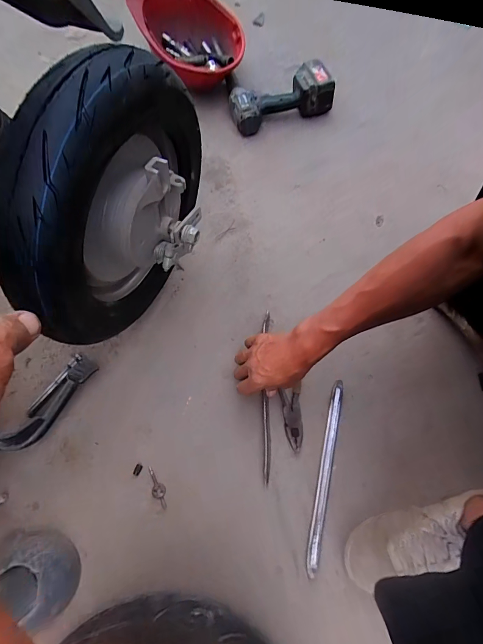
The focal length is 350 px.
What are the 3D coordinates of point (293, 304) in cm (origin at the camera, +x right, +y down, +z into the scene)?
(9.9, -3.4, 67.2)

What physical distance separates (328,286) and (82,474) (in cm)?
55.1

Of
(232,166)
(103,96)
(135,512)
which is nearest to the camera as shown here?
(103,96)

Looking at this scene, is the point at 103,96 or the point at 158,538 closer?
the point at 103,96

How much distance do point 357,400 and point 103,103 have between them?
0.54 metres

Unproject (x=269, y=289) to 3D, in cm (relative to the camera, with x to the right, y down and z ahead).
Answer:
(5.5, -6.5, 70.0)

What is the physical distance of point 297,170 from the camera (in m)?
0.80

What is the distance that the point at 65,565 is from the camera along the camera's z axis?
19.19 inches

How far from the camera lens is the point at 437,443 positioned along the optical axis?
578 mm

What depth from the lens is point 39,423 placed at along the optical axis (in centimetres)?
54.2

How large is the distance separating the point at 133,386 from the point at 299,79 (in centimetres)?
77.6

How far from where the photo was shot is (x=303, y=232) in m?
0.74

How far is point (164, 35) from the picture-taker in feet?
2.60

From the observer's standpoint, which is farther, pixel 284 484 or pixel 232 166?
pixel 232 166

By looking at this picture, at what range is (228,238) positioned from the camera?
74.5 cm

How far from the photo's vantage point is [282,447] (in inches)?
22.48

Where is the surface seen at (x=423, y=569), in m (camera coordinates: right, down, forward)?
(0.242, 0.329, 0.466)

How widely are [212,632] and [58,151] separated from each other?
1.800ft

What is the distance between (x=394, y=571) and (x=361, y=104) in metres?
0.95

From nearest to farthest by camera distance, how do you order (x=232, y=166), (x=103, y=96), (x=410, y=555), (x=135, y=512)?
(x=103, y=96), (x=410, y=555), (x=135, y=512), (x=232, y=166)

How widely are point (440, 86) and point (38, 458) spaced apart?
1145 mm

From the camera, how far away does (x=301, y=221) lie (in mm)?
751

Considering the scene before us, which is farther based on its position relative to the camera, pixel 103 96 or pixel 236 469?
pixel 236 469
